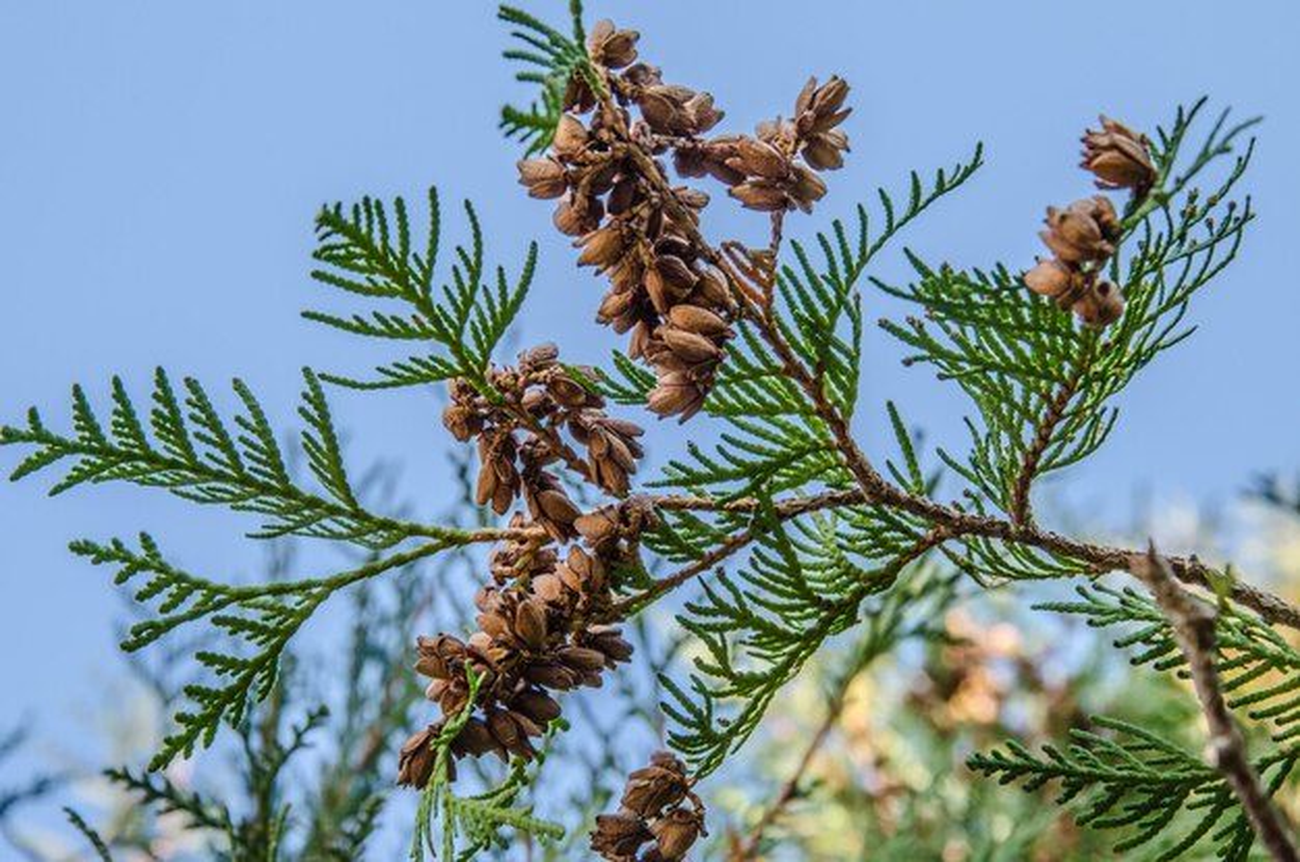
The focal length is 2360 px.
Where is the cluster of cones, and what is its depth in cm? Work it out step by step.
Pixel: (661, 212)
Opposite edges: (636, 34), (665, 416)
Size in the image = √((665 − 636)² + (416 − 34)²) = 383 px
Real size ≈ 6.1 cm
Depth = focal length × real size ÷ size in the image = 2360 × 6.1 ÷ 383 = 37.6 cm
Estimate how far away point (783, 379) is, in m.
0.392
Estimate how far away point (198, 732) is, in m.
0.389
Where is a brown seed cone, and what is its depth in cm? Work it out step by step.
Pixel: (1118, 158)
Opposite edges: (1089, 129), (1149, 187)
Size in the image = √((1149 − 1089)² + (187 − 129)²) = 83 px
Real size ≈ 1.3 cm
Depth = focal length × real size ÷ size in the image = 2360 × 1.3 ÷ 83 = 37.0 cm
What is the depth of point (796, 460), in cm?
38.9
